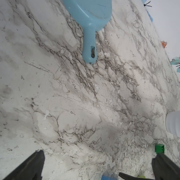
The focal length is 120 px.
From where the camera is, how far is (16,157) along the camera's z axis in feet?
0.60

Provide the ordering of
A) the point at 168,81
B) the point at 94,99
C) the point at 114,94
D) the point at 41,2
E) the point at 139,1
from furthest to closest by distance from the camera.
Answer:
the point at 168,81
the point at 139,1
the point at 114,94
the point at 94,99
the point at 41,2

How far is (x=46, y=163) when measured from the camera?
0.21 m

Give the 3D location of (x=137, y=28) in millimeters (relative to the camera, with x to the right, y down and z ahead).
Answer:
(168, -205, 411)

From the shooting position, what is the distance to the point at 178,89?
675 mm

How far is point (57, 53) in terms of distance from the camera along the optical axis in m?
0.23

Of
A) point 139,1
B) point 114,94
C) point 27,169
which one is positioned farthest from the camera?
point 139,1

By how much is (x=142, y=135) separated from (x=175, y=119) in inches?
8.42

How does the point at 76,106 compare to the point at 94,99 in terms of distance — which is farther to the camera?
the point at 94,99

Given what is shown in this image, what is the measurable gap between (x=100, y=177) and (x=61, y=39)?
0.29m

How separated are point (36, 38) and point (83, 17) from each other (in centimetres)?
10.4

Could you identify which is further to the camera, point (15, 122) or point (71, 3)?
point (71, 3)

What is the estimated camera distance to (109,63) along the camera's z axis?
31.4 cm

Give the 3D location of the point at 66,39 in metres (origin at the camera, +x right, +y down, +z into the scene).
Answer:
(-0.046, -0.092, 0.238)

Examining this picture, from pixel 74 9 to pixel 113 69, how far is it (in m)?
0.16

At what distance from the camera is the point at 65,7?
24.0 cm

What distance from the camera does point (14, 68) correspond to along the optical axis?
18.4 cm

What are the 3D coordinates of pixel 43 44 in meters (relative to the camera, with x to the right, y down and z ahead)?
(-0.079, -0.072, 0.211)

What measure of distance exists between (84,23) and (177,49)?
512mm

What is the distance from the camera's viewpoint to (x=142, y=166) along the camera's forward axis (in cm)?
39.0

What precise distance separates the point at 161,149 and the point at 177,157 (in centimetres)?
27.6

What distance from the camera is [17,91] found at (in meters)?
0.19
